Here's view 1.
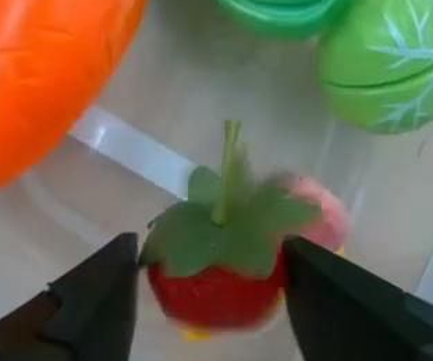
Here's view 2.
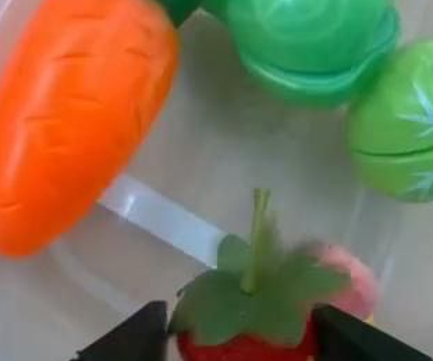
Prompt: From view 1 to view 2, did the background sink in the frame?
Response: yes

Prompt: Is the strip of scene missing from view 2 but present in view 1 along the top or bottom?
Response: bottom

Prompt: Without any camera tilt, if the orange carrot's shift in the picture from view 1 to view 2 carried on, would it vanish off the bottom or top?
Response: bottom

